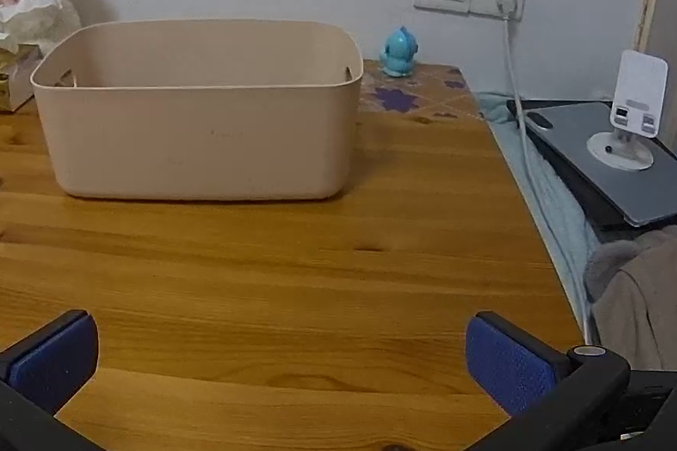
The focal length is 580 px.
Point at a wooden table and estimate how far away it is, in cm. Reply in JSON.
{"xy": [178, 283], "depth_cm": 43.4}
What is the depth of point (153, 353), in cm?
36.9
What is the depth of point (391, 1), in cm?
84.0
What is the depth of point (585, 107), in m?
0.833
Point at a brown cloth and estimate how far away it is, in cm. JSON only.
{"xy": [672, 290], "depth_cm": 53.8}
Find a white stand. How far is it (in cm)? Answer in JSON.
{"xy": [630, 155], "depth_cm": 70.4}
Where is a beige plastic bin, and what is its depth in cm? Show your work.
Location: (201, 113)
Edge pixels: (37, 108), (356, 112)
Apparent size = sqrt((356 - 37)**2 + (112 - 108)**2) = 319 px
Actual size ~ 27.6 cm
Distance from the camera = focal length * actual size / apparent size = 580 * 27.6 / 319 = 50.2 cm
